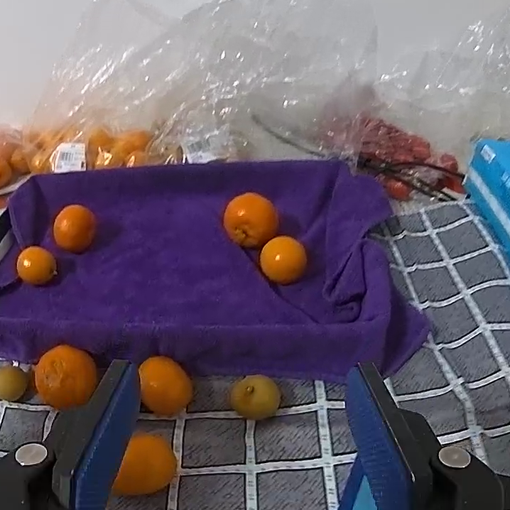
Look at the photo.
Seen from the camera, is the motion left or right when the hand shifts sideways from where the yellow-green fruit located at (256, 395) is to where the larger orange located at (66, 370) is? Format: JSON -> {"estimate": "left"}
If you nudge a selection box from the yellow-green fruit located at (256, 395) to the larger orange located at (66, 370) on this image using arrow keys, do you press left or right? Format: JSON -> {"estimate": "left"}
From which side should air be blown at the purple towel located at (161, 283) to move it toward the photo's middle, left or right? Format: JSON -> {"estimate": "left"}
